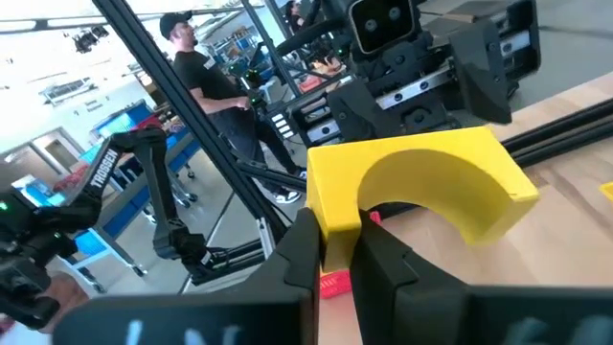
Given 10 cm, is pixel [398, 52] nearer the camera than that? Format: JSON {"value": false}
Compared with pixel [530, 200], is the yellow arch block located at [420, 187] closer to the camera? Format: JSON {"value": false}
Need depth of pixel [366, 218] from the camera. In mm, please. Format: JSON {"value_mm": 93}
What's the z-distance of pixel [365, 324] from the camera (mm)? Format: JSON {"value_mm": 80}
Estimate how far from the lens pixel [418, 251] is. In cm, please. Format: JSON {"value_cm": 50.0}
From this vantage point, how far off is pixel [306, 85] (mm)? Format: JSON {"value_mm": 2052}
